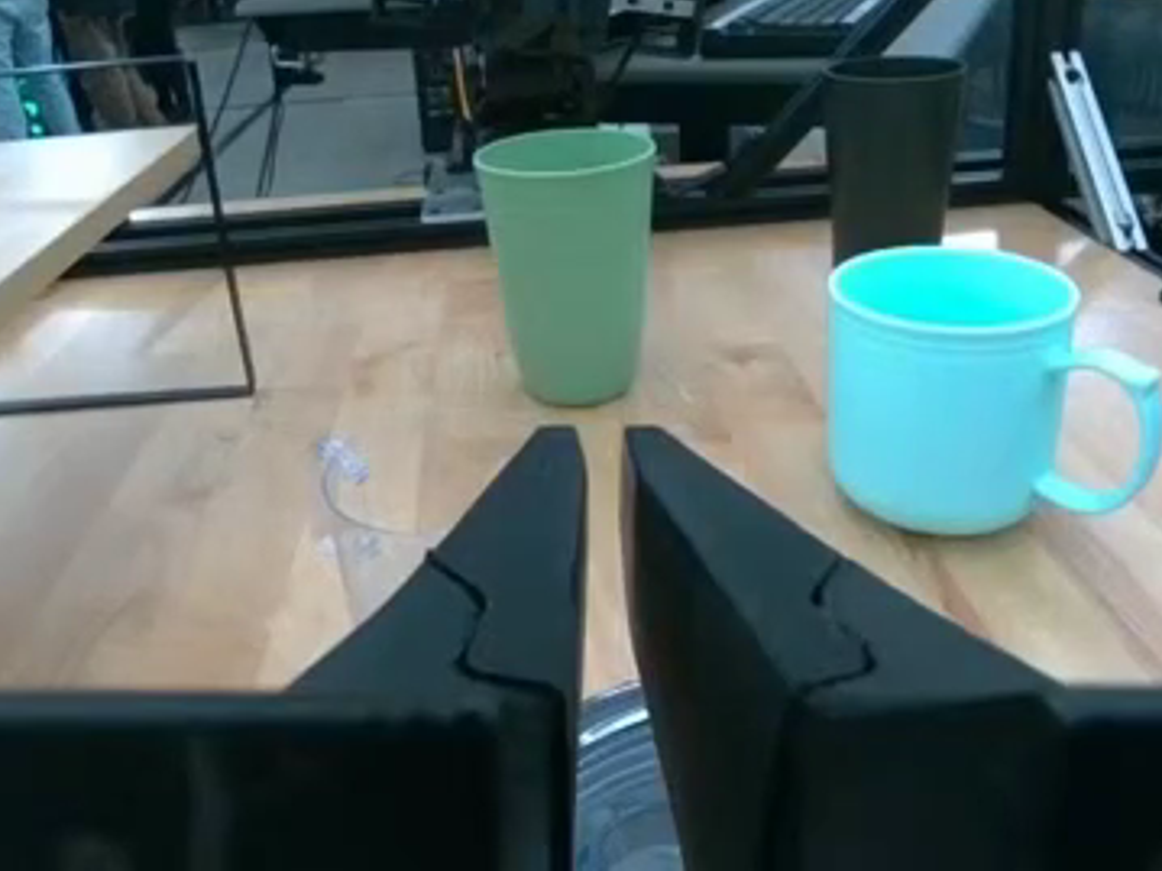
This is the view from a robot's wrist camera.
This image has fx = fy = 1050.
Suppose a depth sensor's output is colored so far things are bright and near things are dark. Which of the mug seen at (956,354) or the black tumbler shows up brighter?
the black tumbler
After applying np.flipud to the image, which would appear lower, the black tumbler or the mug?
the black tumbler
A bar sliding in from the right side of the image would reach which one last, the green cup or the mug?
the green cup
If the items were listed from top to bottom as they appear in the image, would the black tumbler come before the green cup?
yes
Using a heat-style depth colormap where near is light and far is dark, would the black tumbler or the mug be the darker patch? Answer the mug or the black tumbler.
the black tumbler
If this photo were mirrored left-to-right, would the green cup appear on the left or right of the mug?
right
